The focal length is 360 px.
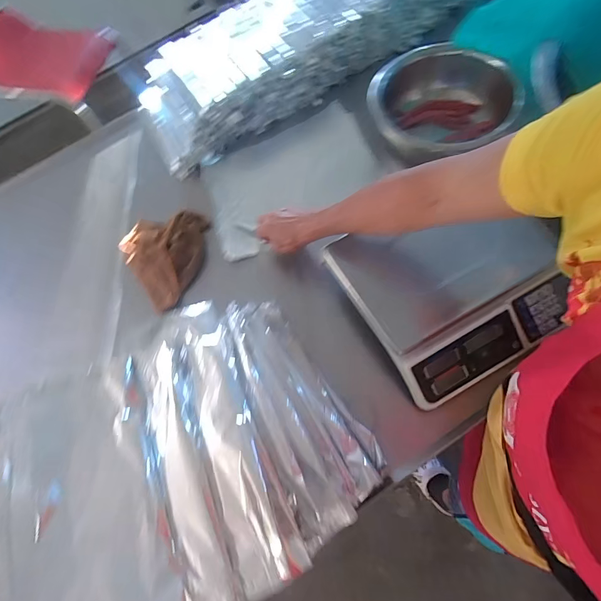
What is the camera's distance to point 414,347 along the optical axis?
0.55 metres

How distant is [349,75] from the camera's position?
3.069ft

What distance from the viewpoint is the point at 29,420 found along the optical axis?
1.640 feet

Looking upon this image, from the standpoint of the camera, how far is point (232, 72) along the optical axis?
0.85 m

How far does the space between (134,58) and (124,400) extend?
144.9 cm

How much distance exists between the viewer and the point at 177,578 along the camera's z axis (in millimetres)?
434

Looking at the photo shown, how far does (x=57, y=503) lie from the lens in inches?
18.28

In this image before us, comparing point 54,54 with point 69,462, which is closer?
point 69,462

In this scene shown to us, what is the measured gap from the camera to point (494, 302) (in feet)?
1.85

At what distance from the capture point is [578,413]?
0.29 metres

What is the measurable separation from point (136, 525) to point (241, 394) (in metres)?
0.21

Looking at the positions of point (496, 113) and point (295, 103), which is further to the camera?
point (295, 103)

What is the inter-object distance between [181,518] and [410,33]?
1181 mm

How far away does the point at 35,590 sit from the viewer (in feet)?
1.34

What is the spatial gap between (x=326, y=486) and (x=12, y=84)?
62.78 inches

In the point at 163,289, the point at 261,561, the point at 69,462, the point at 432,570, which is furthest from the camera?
the point at 432,570

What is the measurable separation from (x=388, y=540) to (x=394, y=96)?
1309 mm

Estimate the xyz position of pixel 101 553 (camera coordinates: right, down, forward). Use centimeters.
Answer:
(-24.3, 31.0, 43.9)

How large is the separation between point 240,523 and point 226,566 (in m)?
0.05

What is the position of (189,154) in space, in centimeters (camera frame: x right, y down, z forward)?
(-26.1, -34.4, 84.4)

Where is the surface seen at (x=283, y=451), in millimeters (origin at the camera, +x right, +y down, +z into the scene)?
(-23, 206, 489)

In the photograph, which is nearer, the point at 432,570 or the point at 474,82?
the point at 474,82

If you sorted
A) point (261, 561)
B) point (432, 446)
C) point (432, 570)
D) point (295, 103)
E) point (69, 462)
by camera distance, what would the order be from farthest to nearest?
point (432, 570) → point (295, 103) → point (432, 446) → point (69, 462) → point (261, 561)
